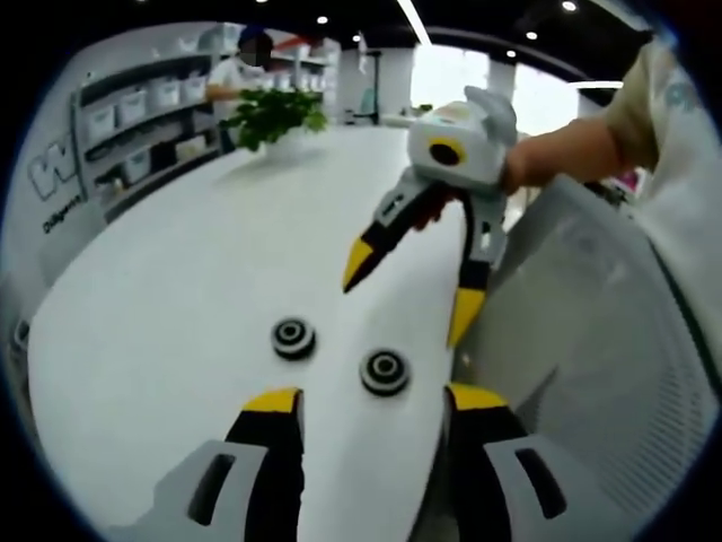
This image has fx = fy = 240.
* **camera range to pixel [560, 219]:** 19 centimetres.
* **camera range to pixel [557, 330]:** 17 centimetres.
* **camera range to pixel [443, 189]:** 20 centimetres.
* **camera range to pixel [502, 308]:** 25 centimetres.
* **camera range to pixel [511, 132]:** 13 centimetres.
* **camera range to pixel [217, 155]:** 213 centimetres.
